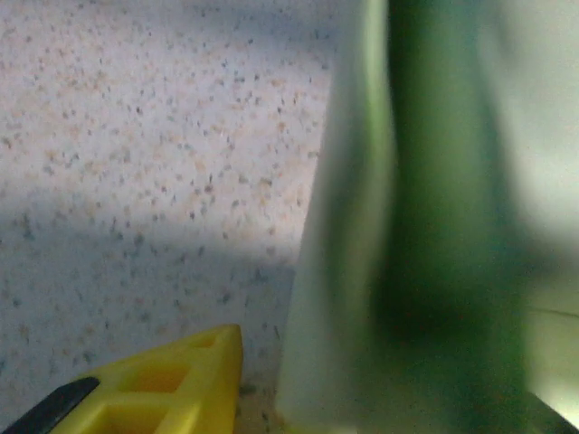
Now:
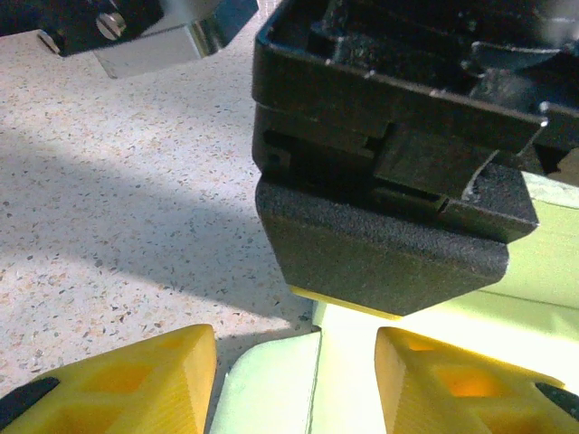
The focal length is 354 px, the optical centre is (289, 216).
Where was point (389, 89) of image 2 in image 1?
moved
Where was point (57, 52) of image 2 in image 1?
moved
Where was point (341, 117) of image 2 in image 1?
moved
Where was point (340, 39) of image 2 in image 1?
moved
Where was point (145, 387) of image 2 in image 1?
on the gripper
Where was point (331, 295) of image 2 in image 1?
moved
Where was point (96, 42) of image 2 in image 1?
moved
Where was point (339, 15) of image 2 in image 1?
moved
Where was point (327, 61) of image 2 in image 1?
moved
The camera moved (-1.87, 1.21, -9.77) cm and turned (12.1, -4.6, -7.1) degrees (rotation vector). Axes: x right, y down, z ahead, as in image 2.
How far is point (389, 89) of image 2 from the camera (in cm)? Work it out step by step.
Same point in image 1: it moved, so can't triangulate
Depth by eye ≈ 4.9 cm
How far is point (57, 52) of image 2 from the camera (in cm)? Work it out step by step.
Same point in image 1: it moved, so can't triangulate
Depth by eye ≈ 9.2 cm
